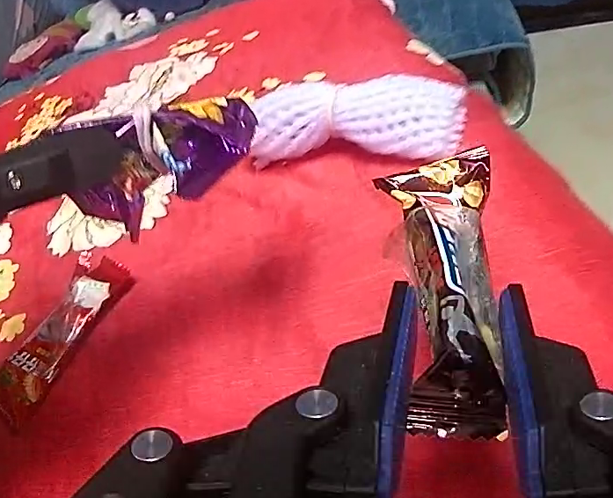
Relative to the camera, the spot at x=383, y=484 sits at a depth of 7.2 centimetres.
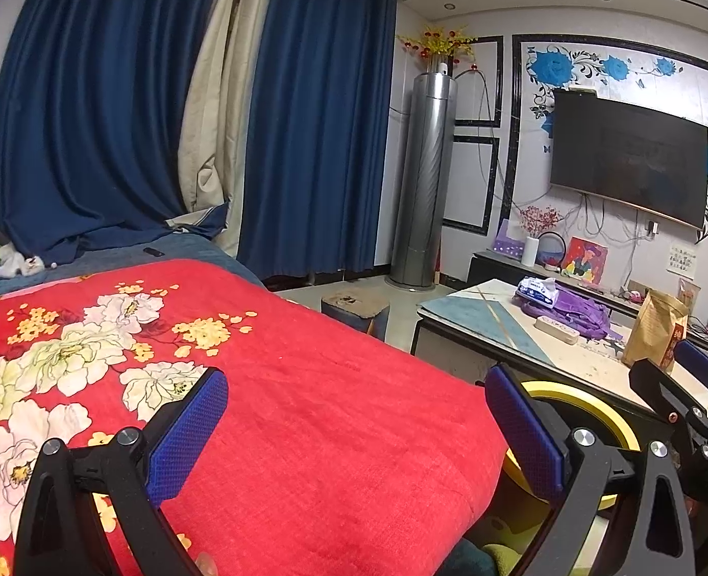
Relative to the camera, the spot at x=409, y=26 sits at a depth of 206.5 centimetres.
